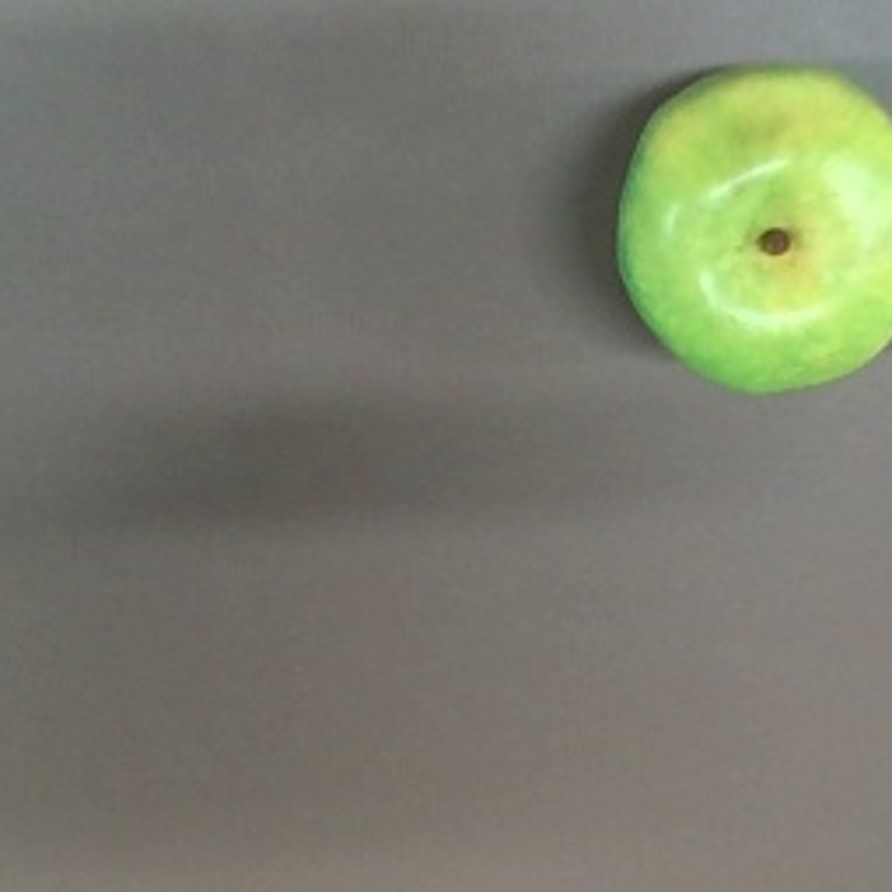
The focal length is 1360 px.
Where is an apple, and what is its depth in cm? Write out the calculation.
Location: (774, 190)
Edges: (774, 68), (774, 390)
Apparent size = 390 − 68 = 322 px
True size ≈ 7.5 cm
Distance from the camera = focal length × true size / apparent size = 1360 × 7.5 / 322 = 31.7 cm
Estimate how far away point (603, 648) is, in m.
0.432
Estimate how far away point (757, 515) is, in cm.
41.1
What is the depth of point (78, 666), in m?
0.444
